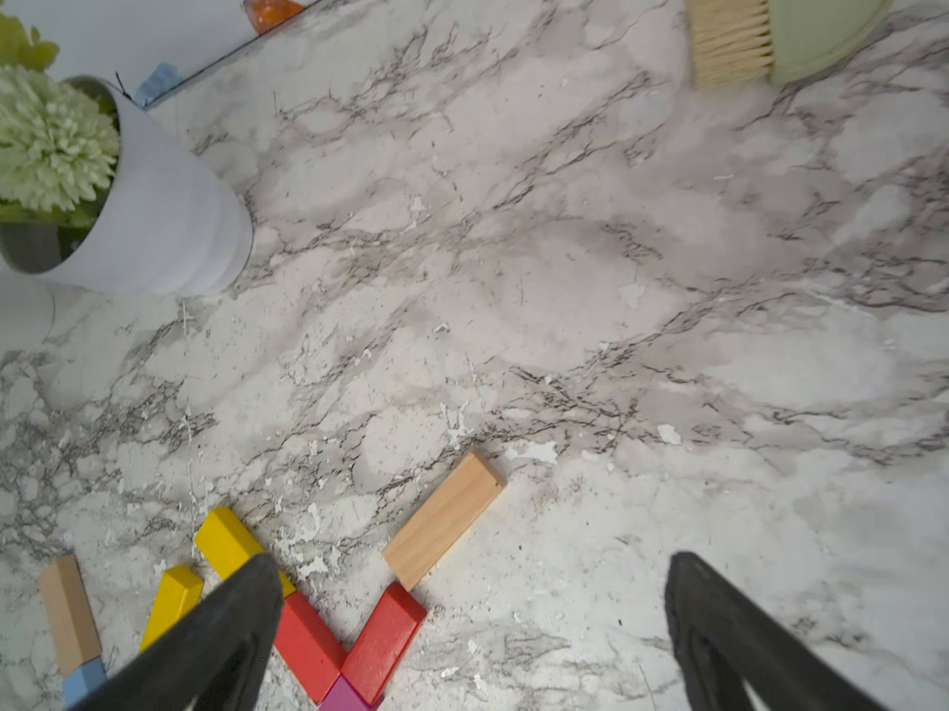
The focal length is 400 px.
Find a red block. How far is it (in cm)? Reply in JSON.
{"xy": [382, 645], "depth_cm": 25.6}
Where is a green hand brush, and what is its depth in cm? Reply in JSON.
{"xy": [781, 40], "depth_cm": 22.8}
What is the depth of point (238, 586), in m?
0.08
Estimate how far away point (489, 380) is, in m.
0.27
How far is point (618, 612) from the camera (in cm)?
22.6
